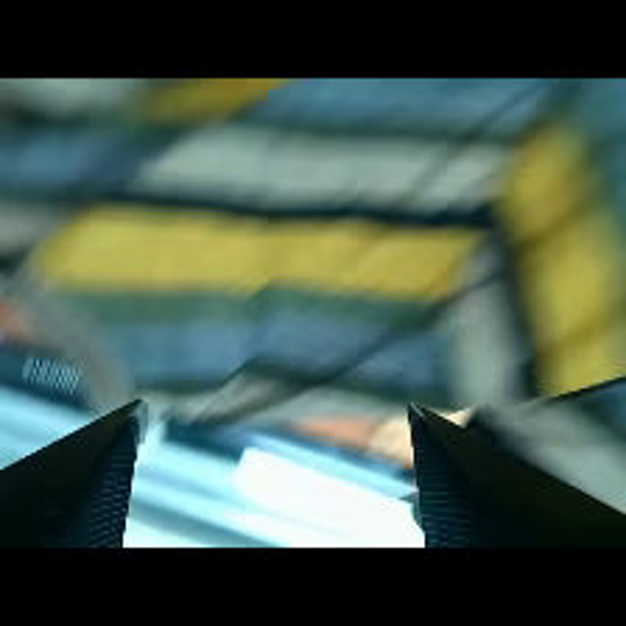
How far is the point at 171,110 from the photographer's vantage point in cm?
25.7

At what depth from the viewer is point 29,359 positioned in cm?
30.2

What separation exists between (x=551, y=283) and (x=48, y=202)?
20.9cm

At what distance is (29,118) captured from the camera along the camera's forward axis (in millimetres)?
269

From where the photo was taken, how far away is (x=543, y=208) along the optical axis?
24.1cm

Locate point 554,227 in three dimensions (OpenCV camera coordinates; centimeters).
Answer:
(10.7, -4.5, 24.2)

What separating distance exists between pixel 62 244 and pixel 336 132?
0.126m

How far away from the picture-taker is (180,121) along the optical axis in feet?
0.845

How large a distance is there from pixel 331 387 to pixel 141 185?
117 mm

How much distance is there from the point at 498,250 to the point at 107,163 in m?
0.162

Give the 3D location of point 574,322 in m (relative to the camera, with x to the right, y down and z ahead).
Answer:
(0.118, -0.009, 0.249)

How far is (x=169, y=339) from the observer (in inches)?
11.22

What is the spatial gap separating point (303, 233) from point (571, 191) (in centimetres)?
10.1

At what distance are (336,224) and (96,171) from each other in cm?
10.3

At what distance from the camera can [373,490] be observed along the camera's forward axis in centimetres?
28.8

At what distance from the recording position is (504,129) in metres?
0.238

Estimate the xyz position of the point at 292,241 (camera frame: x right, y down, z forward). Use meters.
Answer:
(0.008, -0.043, 0.261)

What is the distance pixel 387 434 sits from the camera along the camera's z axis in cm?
27.8
